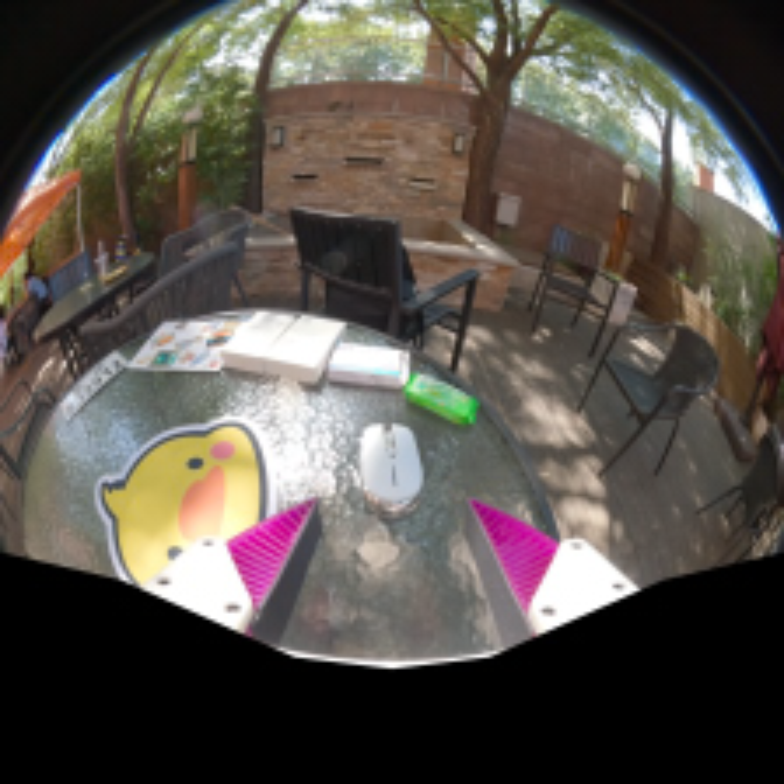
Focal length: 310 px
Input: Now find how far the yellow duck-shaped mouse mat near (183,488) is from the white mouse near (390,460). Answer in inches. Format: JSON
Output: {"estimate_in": 8.5}
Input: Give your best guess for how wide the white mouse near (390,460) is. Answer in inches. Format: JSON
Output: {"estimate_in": 2.2}
